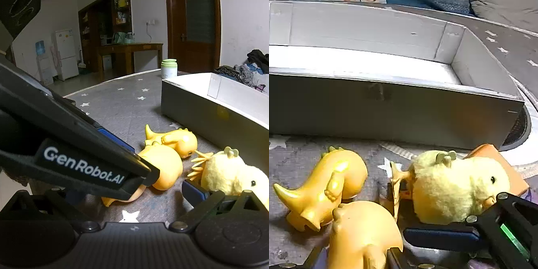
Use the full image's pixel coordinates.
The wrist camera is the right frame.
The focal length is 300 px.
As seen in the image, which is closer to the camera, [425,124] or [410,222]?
[410,222]

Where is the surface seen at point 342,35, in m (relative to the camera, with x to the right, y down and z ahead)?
(-0.079, -0.137, 0.383)

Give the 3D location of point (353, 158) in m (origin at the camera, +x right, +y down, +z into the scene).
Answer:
(-0.036, 0.018, 0.214)

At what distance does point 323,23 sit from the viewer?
14.45 inches

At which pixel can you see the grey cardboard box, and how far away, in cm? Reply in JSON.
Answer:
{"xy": [367, 101], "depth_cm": 24.1}

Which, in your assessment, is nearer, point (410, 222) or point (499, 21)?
point (410, 222)

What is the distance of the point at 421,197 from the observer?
201mm

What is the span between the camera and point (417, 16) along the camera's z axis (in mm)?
384

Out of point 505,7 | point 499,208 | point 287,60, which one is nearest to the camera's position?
point 499,208

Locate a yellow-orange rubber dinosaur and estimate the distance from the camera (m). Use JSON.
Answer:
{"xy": [361, 261], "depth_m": 0.138}

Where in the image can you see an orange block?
(511, 173)

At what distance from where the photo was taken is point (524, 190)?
0.26 metres

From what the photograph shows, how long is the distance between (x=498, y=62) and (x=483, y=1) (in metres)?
1.84

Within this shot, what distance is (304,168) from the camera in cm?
23.6

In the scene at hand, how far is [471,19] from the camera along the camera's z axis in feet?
2.26

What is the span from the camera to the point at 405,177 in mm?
219

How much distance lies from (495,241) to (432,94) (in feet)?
0.43

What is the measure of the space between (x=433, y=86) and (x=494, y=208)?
4.32 inches

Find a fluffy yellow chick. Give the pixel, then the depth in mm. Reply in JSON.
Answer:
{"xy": [455, 187], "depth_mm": 195}

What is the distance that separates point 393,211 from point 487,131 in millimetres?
130

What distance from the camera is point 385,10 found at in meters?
0.37
